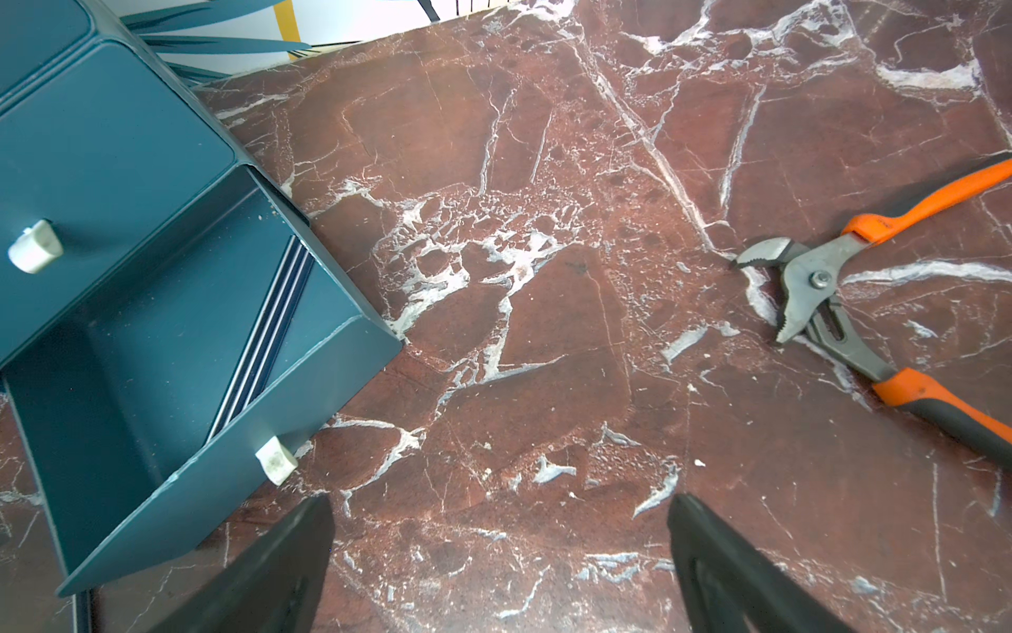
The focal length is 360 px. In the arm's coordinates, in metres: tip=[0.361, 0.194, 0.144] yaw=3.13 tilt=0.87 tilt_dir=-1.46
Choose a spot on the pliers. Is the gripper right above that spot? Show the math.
Pliers: at (809, 267)
Spot straight below the gripper: (530, 492)
Offset right in the picture ~ 0.178 m
Offset up in the picture ~ 0.121 m
Picture right, in the arm's axes = (cos(yaw), sin(yaw)) = (cos(3.13), sin(3.13)) = (-1.000, 0.012)
Picture up, in the arm's axes = (-sin(yaw), cos(yaw)) = (-0.012, -1.000)
Move = offset right * picture right + offset up * picture up = 0.178 * (-1.000, 0.012) + 0.121 * (-0.012, -1.000) = (-0.179, -0.119) m
New position = tip + move = (0.361, 0.194) + (-0.179, -0.119) = (0.182, 0.075) m
Length of the move = sqrt((-0.179)**2 + (-0.119)**2) = 0.215 m
Lined up (within 0.02 m)? 0.215 >= 0.02, so no
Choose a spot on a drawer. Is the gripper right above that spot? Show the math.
Drawer: at (110, 152)
Spot straight below the gripper: (530, 492)
Offset right in the picture ~ -0.198 m
Offset up in the picture ~ 0.145 m
Picture right, in the arm's axes = (cos(yaw), sin(yaw)) = (cos(3.13), sin(3.13)) = (-1.000, 0.012)
Picture up, in the arm's axes = (-sin(yaw), cos(yaw)) = (-0.012, -1.000)
Move = offset right * picture right + offset up * picture up = -0.198 * (-1.000, 0.012) + 0.145 * (-0.012, -1.000) = (0.196, -0.147) m
New position = tip + move = (0.361, 0.194) + (0.196, -0.147) = (0.557, 0.047) m
Length of the move = sqrt(0.196**2 + (-0.147)**2) = 0.245 m
Lined up (within 0.02 m)? 0.245 >= 0.02, so no
